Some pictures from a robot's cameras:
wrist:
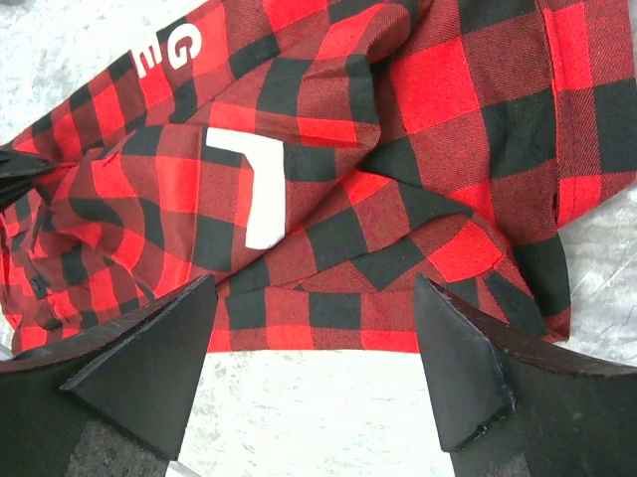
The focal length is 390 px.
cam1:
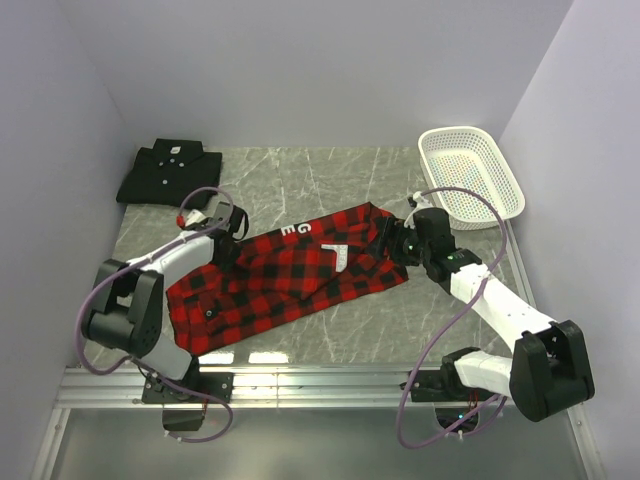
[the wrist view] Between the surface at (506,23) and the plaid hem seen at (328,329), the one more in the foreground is the surface at (506,23).
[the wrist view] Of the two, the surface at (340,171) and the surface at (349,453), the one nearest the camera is the surface at (340,171).
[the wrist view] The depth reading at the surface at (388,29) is 19.4 centimetres.
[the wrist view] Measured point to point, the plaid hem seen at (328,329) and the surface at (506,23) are 20.1 centimetres apart.
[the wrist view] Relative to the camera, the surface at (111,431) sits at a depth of 7.8 centimetres.
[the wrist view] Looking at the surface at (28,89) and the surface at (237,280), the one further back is the surface at (28,89).
